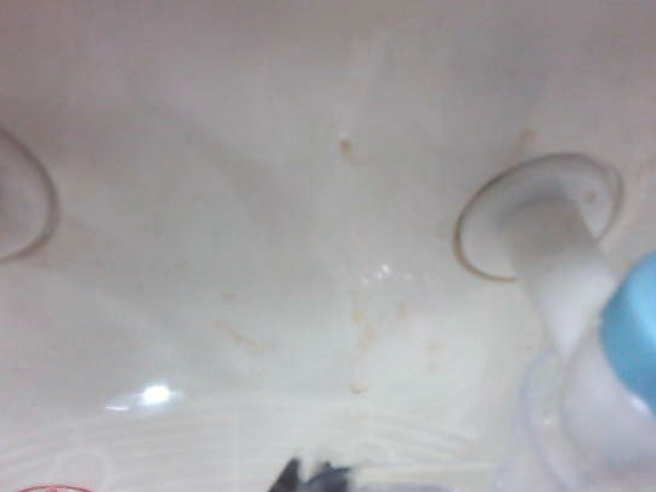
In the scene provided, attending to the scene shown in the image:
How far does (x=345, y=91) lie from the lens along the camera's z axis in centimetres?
8.4

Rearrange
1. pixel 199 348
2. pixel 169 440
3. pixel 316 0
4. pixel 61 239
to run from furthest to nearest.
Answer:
pixel 169 440 > pixel 199 348 > pixel 61 239 > pixel 316 0

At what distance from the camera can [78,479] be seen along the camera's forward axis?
0.519 feet

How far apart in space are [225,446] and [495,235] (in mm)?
97

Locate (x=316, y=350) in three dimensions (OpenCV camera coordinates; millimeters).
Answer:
(-3, 24, 128)

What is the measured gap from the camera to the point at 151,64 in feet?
0.258

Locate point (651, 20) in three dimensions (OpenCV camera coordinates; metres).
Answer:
(0.048, -0.034, 0.081)

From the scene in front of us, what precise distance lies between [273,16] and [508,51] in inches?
1.37

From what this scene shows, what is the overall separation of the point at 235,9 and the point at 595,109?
60 mm

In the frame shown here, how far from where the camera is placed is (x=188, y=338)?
120mm

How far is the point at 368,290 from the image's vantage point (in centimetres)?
11.6

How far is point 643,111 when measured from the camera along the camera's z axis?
9.2 cm

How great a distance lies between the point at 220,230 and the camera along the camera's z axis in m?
0.100

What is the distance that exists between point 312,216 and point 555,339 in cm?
4.6

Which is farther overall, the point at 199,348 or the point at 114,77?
the point at 199,348

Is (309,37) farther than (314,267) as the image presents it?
No

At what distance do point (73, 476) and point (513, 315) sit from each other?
0.127 m

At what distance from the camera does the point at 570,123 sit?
0.301ft

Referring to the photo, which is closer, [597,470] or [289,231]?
[597,470]

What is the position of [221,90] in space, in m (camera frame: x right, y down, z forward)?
(-0.015, -0.023, 0.082)

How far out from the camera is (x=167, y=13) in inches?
2.93

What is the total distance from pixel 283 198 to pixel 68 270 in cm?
4.1

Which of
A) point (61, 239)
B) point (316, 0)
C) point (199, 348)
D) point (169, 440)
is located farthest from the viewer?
point (169, 440)
